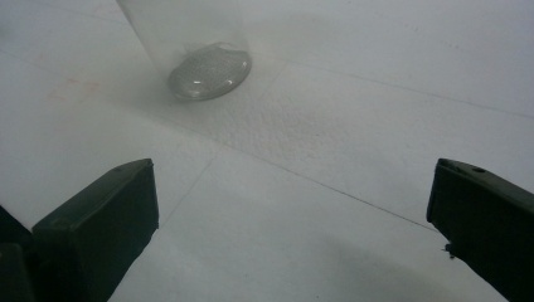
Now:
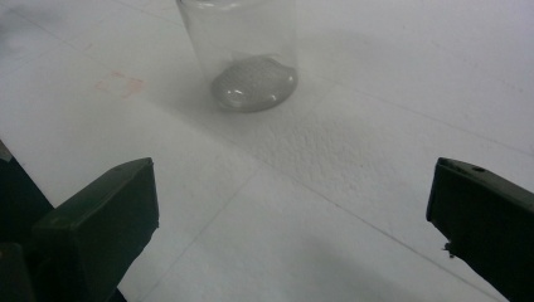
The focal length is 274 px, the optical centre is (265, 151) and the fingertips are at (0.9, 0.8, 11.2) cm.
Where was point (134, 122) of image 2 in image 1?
[93, 125]
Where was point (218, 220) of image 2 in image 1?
[183, 205]
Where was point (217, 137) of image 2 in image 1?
[177, 128]
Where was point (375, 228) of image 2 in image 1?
[334, 189]
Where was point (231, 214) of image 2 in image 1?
[195, 197]
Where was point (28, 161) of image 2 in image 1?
out of view
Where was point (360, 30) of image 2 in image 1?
[308, 9]
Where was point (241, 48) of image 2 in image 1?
[192, 39]
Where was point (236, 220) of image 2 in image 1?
[201, 202]
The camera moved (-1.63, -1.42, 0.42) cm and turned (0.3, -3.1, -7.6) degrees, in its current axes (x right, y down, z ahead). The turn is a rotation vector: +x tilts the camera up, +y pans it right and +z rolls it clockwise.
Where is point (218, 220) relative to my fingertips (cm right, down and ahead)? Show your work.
In image 1: (183, 205)
Lens distortion: small
Without the rotation = (183, 205) rotated by (-0.3, 3.1, 7.6) degrees = (192, 195)
Parallax in x = 192 - 218 = -26 px
Pixels from centre = 192 - 265 = -73 px
Depth = (focal length * move right - pixels from centre * move ahead) / parallax = (274 * (-1.63) - (-73) * 0.42) / (-26) = (-446.62 - (-30.66)) / (-26) = -415.96 / (-26) = 16.0 cm
Right of the camera = (x - centre x) * depth / focal length = (218 - 265) * 16.0 / 274 = -2.7 cm
Down from the camera = (y - centre y) * depth / focal length = (220 - 151) * 16.0 / 274 = 4.0 cm
From the fingertips = (right, down, depth) - fingertips = (-2.7, 4.0, 16.0) - (0.9, 0.8, 11.2) = (-3.6, 3.2, 4.8) cm
Would the fingertips close on that exact spot? no
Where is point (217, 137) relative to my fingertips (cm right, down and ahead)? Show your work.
In image 1: (177, 128)
Lens distortion: small
Without the rotation = (177, 128) rotated by (-0.3, 3.1, 7.6) degrees = (197, 120)
Parallax in x = 197 - 217 = -20 px
Pixels from centre = 197 - 265 = -68 px
Depth = (focal length * move right - pixels from centre * move ahead) / parallax = (274 * (-1.63) - (-68) * 0.42) / (-20) = (-446.62 - (-28.56)) / (-20) = -418.06 / (-20) = 20.9 cm
Right of the camera = (x - centre x) * depth / focal length = (217 - 265) * 20.9 / 274 = -3.7 cm
Down from the camera = (y - centre y) * depth / focal length = (137 - 151) * 20.9 / 274 = -1.1 cm
From the fingertips = (right, down, depth) - fingertips = (-3.7, -1.1, 20.9) - (0.9, 0.8, 11.2) = (-4.6, -1.9, 9.7) cm
Would the fingertips close on that exact spot? no
